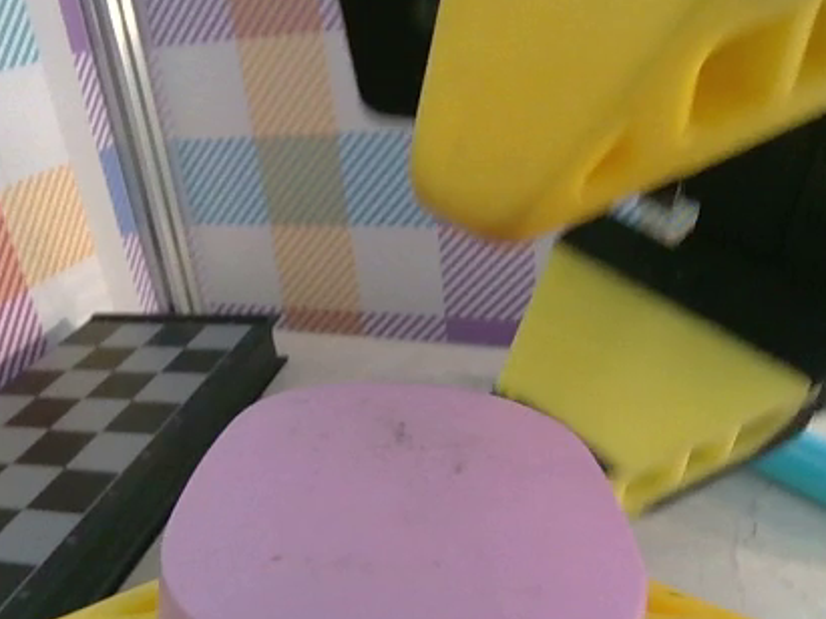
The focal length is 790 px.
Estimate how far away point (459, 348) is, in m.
0.66
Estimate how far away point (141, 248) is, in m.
0.81
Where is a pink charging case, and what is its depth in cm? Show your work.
Location: (400, 601)
Edges: (161, 592), (646, 592)
Size in pixels = 646 - 161 = 485 px
Physical size ≈ 3.5 cm
Depth = focal length * physical size / size in pixels = 790 * 3.5 / 485 = 5.7 cm
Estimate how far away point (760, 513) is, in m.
0.43
